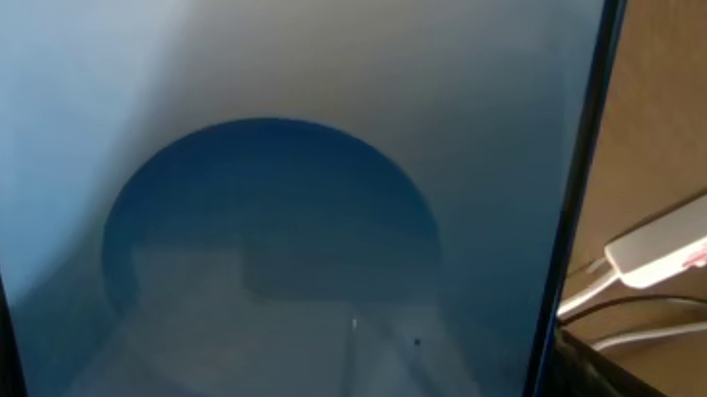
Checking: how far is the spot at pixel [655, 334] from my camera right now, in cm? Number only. 73.4
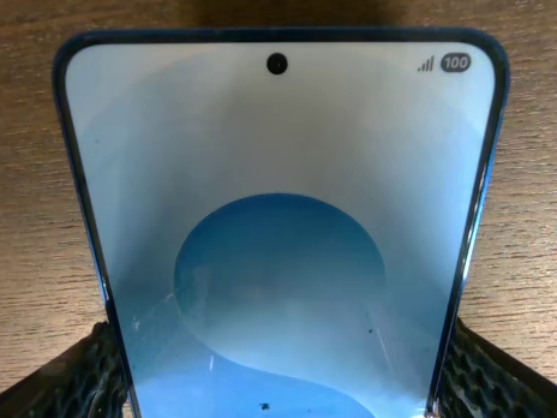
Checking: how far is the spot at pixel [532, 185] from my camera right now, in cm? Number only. 9.4
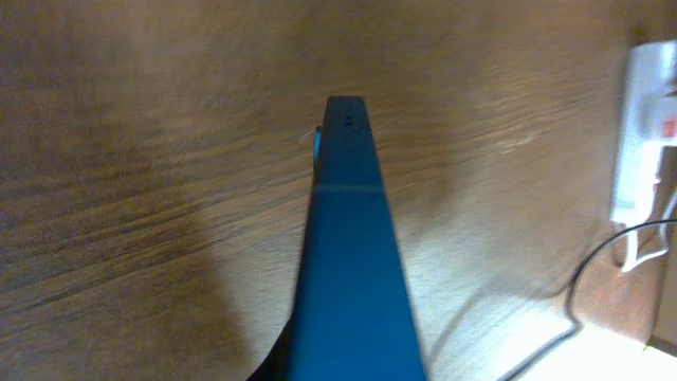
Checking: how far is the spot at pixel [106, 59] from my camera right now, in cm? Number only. 10.3
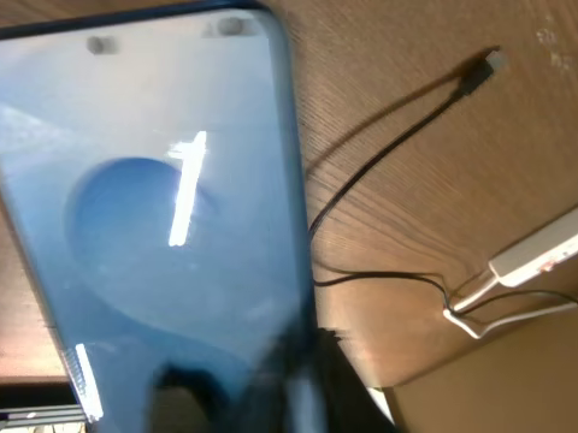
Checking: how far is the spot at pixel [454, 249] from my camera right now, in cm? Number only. 38.7
